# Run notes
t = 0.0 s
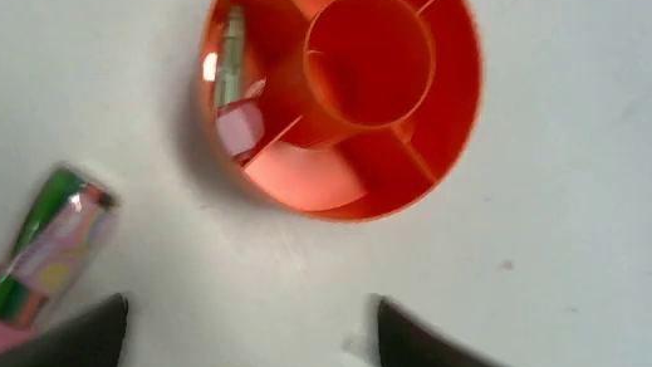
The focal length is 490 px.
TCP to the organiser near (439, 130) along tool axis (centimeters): 14.4
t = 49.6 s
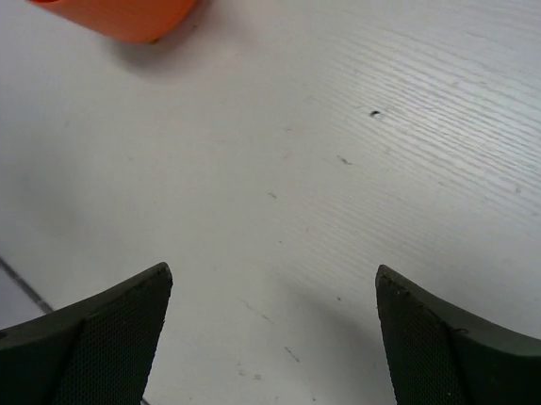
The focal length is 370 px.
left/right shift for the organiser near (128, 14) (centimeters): 11.3 left
